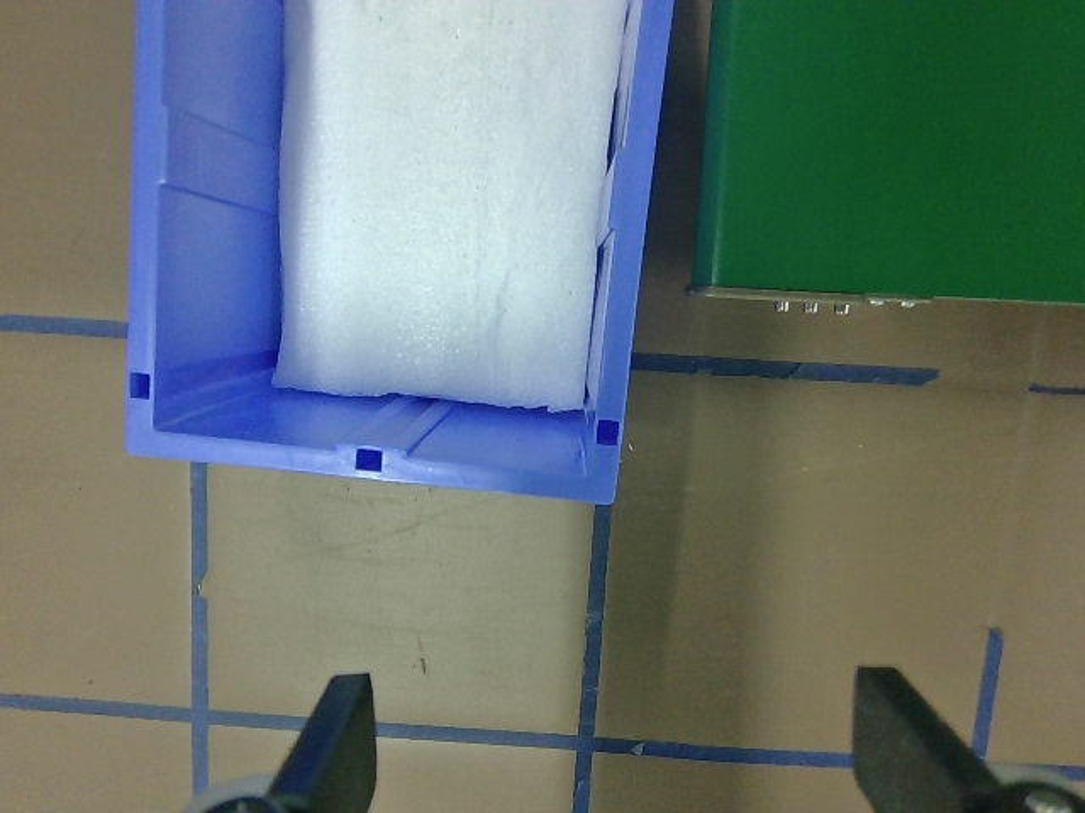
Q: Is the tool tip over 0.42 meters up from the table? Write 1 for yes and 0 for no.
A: 0
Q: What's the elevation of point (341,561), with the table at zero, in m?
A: 0.000 meters
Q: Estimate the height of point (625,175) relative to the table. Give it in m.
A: 0.138 meters
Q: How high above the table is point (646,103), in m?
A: 0.139 meters
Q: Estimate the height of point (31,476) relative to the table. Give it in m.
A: 0.000 meters
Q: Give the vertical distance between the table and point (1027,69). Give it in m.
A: 0.072 meters
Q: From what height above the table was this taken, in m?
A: 0.448 meters
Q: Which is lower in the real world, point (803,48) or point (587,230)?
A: point (587,230)
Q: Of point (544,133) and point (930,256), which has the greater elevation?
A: point (930,256)
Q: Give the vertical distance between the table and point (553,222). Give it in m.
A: 0.035 meters
